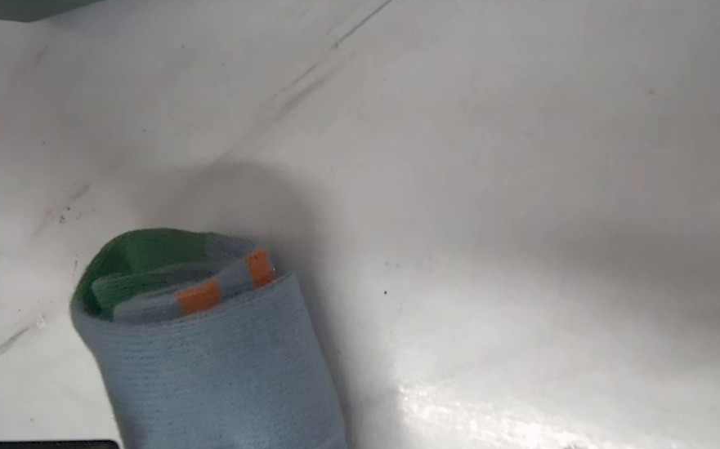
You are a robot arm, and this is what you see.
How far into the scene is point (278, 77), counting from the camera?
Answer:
6.8 in
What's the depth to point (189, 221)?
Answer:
7.8 in
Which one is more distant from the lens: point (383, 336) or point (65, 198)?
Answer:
point (65, 198)
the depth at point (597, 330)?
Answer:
5.5 in
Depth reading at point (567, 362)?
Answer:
5.7 in
